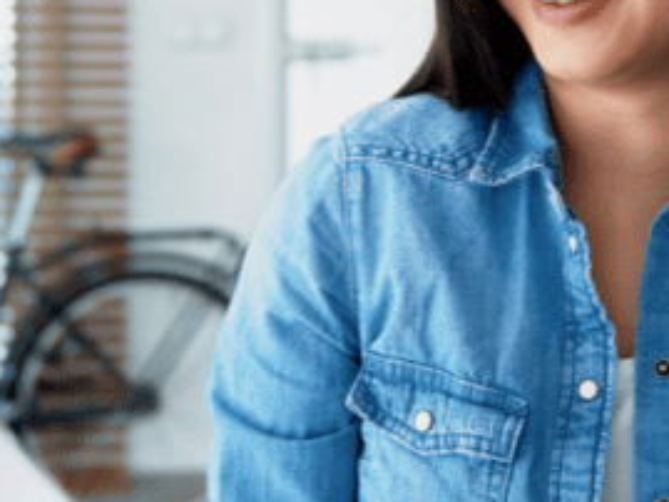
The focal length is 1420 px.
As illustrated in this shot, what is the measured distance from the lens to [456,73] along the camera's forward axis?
1.01 meters

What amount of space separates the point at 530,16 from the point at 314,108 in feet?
10.4

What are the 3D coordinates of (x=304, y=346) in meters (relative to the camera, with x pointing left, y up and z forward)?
(0.02, -0.06, 0.92)

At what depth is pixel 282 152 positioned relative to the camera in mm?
4023

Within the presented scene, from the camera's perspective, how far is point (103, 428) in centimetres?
380

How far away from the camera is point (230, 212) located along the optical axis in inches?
156

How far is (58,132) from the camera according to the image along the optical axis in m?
3.79

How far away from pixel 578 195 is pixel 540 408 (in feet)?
0.56

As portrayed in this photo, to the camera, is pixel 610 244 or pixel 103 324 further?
pixel 103 324

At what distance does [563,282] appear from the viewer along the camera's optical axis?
0.93 meters

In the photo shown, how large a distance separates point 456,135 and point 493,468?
0.23 metres

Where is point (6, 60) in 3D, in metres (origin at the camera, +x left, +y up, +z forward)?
(0.89, 0.52, 3.81)

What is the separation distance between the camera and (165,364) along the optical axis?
385cm

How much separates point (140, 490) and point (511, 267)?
3104 millimetres

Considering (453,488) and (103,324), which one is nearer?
(453,488)

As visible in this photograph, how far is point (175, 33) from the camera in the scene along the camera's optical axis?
152 inches

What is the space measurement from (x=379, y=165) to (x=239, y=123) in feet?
9.91

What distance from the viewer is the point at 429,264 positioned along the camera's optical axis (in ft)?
2.98

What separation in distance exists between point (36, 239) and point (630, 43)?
308 cm

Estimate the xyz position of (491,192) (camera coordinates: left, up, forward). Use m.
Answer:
(-0.10, 0.04, 0.95)

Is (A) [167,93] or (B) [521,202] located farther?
(A) [167,93]
